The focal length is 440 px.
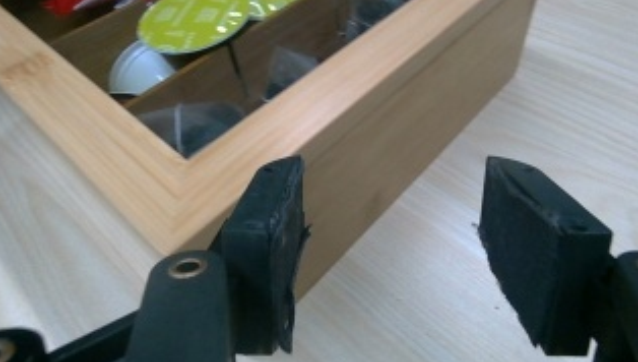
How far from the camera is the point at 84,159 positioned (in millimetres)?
146

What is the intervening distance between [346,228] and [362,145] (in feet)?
0.15

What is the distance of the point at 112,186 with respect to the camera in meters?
0.14

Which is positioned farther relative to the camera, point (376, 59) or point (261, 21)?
point (261, 21)

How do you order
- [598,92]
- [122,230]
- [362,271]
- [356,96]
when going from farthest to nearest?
[598,92] → [122,230] → [362,271] → [356,96]

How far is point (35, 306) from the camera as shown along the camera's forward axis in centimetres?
21.5

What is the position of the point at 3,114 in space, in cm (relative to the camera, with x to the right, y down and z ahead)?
(-20.7, -4.4, 30.4)

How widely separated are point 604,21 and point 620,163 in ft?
0.46

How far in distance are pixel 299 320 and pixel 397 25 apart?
0.432 ft

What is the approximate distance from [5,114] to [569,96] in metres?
0.36

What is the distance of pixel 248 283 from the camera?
7.5 cm

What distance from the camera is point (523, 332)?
18.0cm

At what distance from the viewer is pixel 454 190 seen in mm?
227

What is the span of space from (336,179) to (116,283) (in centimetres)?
12.2

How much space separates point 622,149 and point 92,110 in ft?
0.84

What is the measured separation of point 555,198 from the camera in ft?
0.25

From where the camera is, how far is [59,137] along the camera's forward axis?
0.15 metres

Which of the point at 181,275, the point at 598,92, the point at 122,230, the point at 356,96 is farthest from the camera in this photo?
the point at 598,92

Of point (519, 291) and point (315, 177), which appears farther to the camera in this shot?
point (315, 177)

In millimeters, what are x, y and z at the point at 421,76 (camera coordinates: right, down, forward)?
(43, -43, 178)

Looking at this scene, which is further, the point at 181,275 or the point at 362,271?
the point at 362,271

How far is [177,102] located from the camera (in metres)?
0.19

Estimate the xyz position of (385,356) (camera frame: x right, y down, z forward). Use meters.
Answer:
(0.027, 0.071, 0.181)
